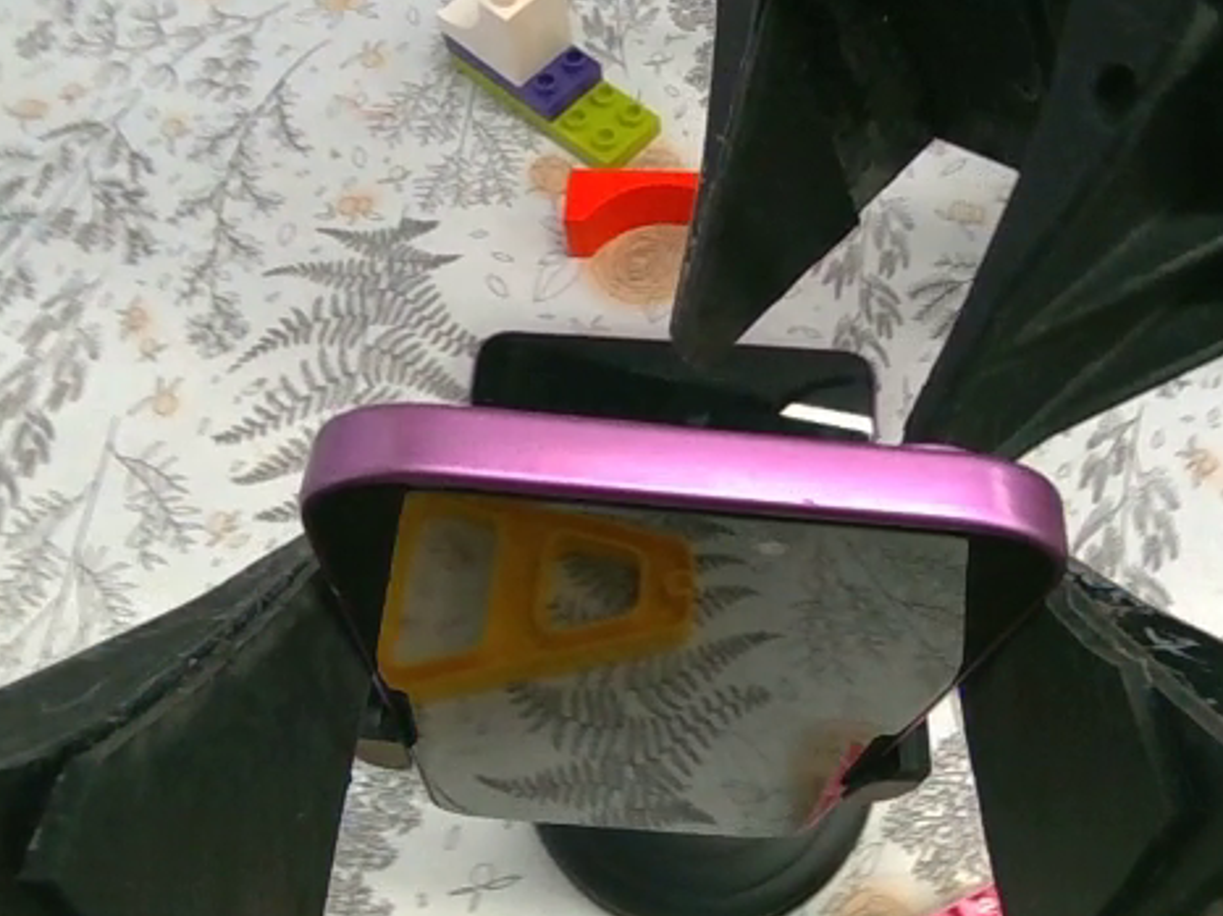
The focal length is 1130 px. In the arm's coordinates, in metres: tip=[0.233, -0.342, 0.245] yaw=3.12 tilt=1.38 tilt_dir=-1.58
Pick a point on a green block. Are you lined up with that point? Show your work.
Green block: at (604, 127)
Going straight down, the gripper lands at: (719, 817)
Offset right in the image ≈ -0.046 m
Offset up in the image ≈ 0.261 m
Image right, in the arm's axes = (cos(yaw), sin(yaw)) = (cos(3.12), sin(3.12)) = (-1.000, 0.022)
Image up, in the arm's axes = (-sin(yaw), cos(yaw)) = (-0.022, -1.000)
Move = offset right × image right + offset up × image up = -0.046 × (-1.000, 0.022) + 0.261 × (-0.022, -1.000) = (0.040, -0.262) m
New position = tip + move = (0.233, -0.342) + (0.040, -0.262) = (0.273, -0.604) m
Distance to move = √(0.040² + (-0.262)²) = 0.265 m
Lined up (within 0.02 m)? 0.265 ≥ 0.02, so no
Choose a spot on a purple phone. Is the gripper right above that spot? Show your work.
Purple phone: at (665, 610)
Going straight down, the gripper lands at: (719, 817)
Offset right in the image ≈ -0.001 m
Offset up in the image ≈ -0.019 m, after correcting for the viewing angle (in raw pixels, the point is above the landing spot)
Image right, in the arm's axes = (cos(yaw), sin(yaw)) = (cos(3.12), sin(3.12)) = (-1.000, 0.022)
Image up, in the arm's axes = (-sin(yaw), cos(yaw)) = (-0.022, -1.000)
Move = offset right × image right + offset up × image up = -0.001 × (-1.000, 0.022) + (-0.019) × (-0.022, -1.000) = (0.001, 0.019) m
New position = tip + move = (0.233, -0.342) + (0.001, 0.019) = (0.234, -0.323) m
Distance to move = √(0.001² + 0.019²) = 0.019 m
Lined up (within 0.02 m)? 0.019 < 0.02, so yes
